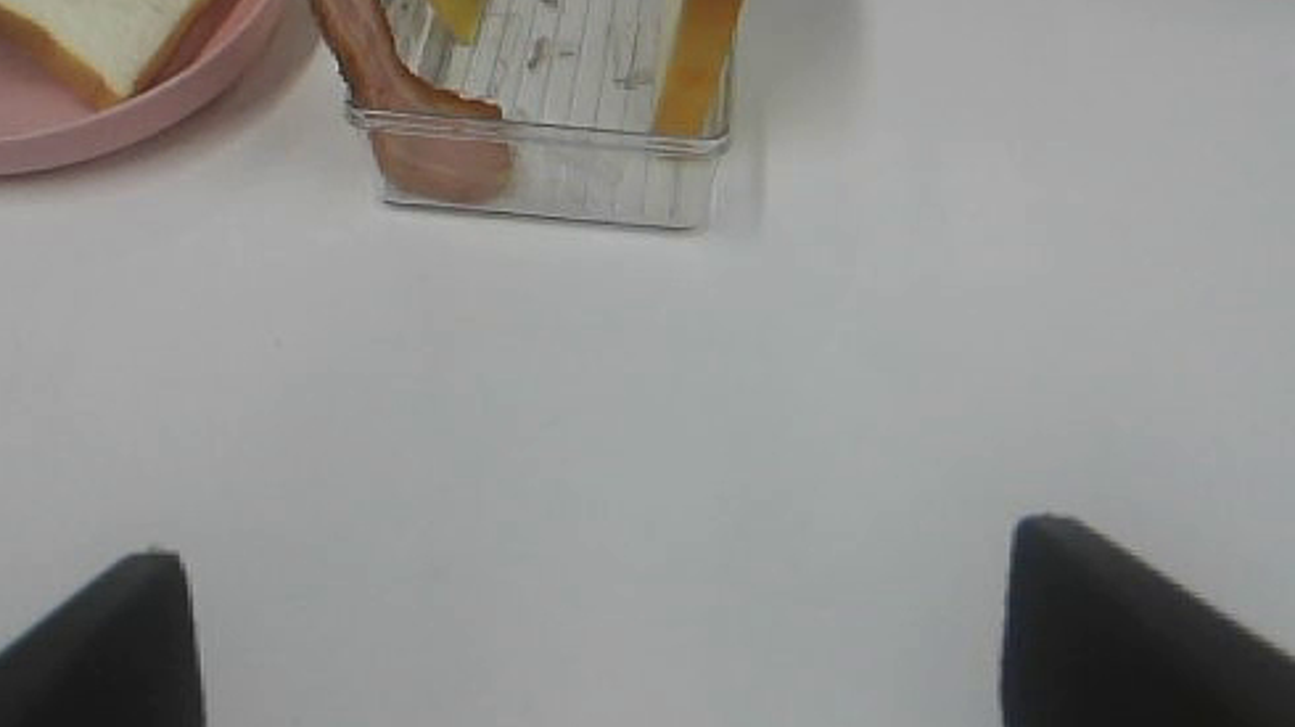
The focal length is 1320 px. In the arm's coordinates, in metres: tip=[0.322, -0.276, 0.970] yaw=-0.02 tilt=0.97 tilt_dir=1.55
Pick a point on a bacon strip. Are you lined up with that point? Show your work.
Bacon strip: pixel (450, 170)
Where the gripper would land, going straight down: below the image
Gap right in the image: about -0.038 m
Gap up in the image: about 0.252 m
Image right, in the arm's axes = (cos(yaw), sin(yaw)) = (cos(-0.02), sin(-0.02)) = (1.000, -0.020)
Image up, in the arm's axes = (-sin(yaw), cos(yaw)) = (0.020, 1.000)
Move = gap right * image right + gap up * image up = -0.038 * (1.000, -0.020) + 0.252 * (0.020, 1.000) = (-0.033, 0.253) m
New position = tip + move = (0.322, -0.276) + (-0.033, 0.253) = (0.289, -0.023) m
Distance to move = sqrt((-0.033)^2 + 0.253^2) = 0.255 m
Lined up (within 0.02 m)? 0.255 >= 0.02, so no
